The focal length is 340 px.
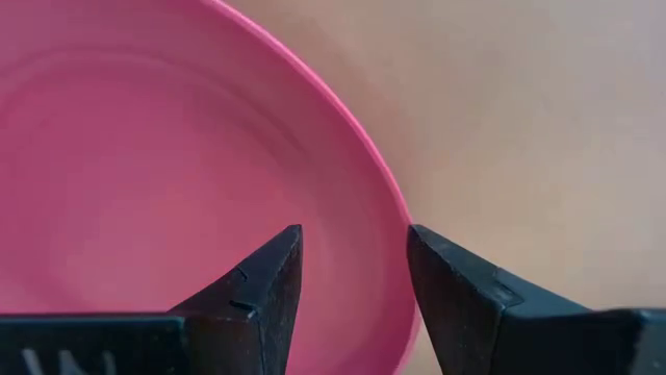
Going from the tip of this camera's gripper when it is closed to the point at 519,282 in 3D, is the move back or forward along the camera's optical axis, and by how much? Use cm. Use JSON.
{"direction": "back", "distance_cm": 4.0}

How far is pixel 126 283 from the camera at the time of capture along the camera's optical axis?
174mm

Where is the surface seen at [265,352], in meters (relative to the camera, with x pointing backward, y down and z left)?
(-0.063, 0.031, 0.012)

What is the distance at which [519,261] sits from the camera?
5.89 inches

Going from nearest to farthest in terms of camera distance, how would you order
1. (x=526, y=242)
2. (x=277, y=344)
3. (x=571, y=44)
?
(x=277, y=344), (x=571, y=44), (x=526, y=242)

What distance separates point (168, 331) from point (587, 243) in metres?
0.166

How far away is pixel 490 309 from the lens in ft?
0.208

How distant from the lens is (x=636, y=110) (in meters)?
0.117

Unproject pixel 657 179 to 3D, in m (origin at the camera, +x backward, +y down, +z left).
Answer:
(-0.127, -0.003, -0.124)

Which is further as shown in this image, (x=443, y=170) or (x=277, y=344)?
(x=443, y=170)

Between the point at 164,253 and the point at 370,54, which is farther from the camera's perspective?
the point at 164,253

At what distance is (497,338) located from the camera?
0.202 feet

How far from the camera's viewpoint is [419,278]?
0.314ft

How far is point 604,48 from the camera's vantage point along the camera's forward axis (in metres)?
0.110

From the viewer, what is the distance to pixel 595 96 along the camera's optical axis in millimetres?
116

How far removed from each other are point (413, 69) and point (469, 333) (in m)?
0.087

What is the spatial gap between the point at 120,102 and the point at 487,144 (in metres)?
0.146

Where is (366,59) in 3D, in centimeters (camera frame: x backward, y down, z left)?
(-11.9, -4.5, -1.3)

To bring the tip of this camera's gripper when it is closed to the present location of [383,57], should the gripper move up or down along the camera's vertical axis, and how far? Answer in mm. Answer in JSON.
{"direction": "up", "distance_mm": 64}

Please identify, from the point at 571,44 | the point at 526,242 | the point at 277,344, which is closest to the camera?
the point at 277,344

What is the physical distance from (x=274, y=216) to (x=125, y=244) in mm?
79

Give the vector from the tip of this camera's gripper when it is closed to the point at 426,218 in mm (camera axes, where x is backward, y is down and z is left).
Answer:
(-36, -5, -31)

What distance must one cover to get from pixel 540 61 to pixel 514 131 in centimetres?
2.5

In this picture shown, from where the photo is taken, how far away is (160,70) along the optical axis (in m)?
0.127

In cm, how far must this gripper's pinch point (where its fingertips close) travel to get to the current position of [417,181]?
4.4

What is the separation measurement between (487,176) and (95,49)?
0.157m
